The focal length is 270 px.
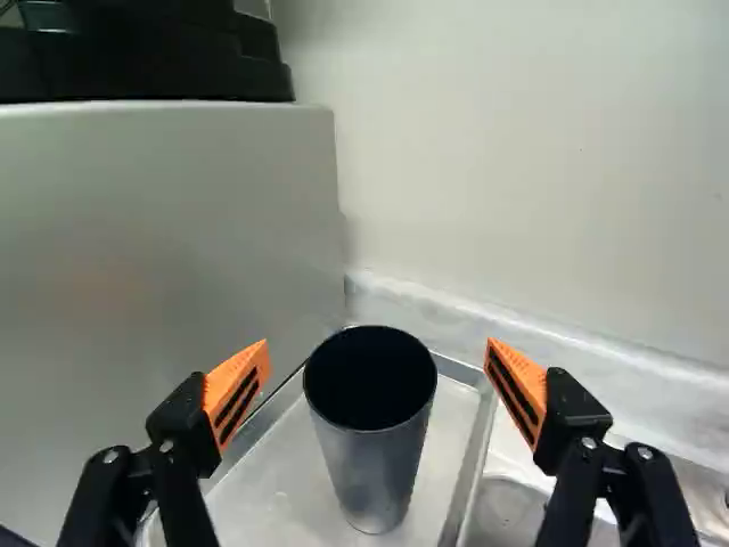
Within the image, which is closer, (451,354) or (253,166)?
(253,166)

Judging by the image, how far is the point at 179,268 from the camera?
197 mm

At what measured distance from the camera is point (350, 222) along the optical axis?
42.9 cm

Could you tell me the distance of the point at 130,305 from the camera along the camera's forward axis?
17.7cm

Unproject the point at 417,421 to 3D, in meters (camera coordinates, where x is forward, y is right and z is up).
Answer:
(0.154, 0.024, -0.078)

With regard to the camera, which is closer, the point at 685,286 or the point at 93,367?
the point at 93,367

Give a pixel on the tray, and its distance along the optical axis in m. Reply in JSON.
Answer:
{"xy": [268, 501], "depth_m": 0.259}

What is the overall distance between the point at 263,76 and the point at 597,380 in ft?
1.586

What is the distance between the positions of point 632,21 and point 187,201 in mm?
373

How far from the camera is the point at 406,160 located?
0.344 metres

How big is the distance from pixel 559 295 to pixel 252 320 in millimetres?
349

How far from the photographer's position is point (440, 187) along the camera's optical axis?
1.112 ft

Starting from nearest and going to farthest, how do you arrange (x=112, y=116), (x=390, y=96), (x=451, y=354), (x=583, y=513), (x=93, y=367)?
(x=583, y=513) < (x=112, y=116) < (x=93, y=367) < (x=390, y=96) < (x=451, y=354)

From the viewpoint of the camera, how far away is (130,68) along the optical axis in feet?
0.536

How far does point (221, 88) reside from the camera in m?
0.214

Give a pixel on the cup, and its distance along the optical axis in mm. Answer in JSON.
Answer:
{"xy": [371, 473], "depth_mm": 171}

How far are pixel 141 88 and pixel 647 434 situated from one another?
1.892ft

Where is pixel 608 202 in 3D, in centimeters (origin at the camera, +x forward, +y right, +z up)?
(26.5, 23.2, 8.0)

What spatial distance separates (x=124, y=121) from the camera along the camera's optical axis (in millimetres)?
150
